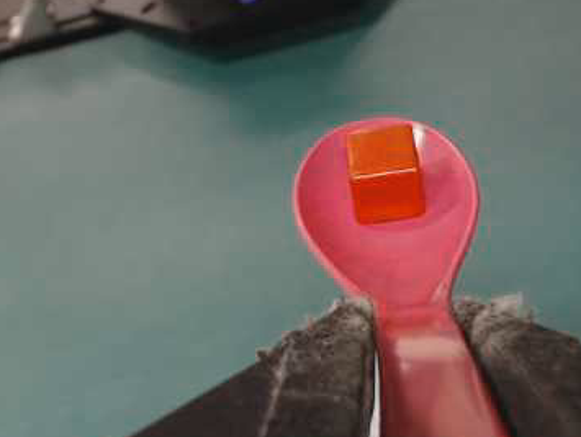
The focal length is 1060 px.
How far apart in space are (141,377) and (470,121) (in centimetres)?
20.1

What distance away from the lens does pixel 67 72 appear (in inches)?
24.67

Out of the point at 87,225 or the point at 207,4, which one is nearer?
the point at 87,225

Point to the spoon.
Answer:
(403, 280)

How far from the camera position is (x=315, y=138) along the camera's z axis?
0.533 metres

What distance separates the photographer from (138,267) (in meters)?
0.493

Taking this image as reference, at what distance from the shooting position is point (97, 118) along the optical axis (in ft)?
1.924

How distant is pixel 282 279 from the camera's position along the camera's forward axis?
1.532 ft

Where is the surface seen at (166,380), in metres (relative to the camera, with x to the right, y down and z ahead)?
(-0.052, 0.067, 0.440)

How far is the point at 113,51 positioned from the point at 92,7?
0.097 ft

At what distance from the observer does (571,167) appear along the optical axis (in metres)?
0.478

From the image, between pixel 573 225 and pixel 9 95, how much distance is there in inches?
13.28

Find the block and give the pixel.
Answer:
[383, 172]

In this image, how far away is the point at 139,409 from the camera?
0.431 metres

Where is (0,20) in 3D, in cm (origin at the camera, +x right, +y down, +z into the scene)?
(-18.1, -12.3, 68.2)

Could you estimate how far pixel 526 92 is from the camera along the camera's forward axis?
0.524m

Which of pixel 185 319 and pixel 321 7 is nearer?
pixel 185 319

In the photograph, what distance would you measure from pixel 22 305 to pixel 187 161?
0.111 meters

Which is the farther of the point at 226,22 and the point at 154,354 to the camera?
the point at 226,22
